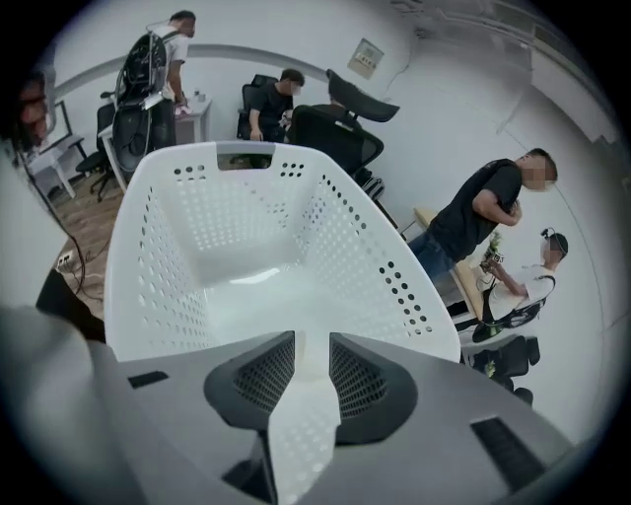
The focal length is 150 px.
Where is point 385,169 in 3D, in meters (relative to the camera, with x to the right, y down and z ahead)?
(1.216, -1.516, 2.158)

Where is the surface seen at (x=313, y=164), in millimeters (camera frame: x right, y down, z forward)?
(0, -160, 227)

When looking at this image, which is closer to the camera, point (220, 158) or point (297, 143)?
point (297, 143)

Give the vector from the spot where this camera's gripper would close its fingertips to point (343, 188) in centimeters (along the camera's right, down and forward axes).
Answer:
(5.0, -15.0, 8.8)

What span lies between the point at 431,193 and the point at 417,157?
590 mm

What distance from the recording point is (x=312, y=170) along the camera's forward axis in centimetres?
23.5

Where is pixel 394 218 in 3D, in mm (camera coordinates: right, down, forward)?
(1354, -669, 2246)

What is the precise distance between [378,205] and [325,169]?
262.0 centimetres

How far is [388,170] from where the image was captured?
2.106 metres

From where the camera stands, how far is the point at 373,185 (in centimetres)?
227.1

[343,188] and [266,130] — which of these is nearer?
[343,188]

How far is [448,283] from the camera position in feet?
5.258

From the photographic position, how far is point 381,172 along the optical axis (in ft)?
7.333

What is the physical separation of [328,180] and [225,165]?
213.9 centimetres

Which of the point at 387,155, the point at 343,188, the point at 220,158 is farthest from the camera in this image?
the point at 387,155

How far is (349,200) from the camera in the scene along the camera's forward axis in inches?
7.53

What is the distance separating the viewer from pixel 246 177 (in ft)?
0.643

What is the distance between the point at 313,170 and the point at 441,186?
2293mm

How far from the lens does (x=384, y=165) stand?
7.063 ft

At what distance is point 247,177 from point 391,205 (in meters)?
2.596

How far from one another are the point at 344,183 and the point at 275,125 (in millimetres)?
1932

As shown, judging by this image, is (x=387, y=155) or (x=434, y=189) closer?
(x=434, y=189)

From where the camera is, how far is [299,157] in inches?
8.24

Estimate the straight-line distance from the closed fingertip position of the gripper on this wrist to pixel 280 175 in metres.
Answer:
0.226

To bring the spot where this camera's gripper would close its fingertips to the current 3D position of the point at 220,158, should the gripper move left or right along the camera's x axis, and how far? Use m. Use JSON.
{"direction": "left", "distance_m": 1.274}

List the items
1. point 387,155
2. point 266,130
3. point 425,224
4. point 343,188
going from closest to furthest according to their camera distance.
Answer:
point 343,188, point 425,224, point 266,130, point 387,155
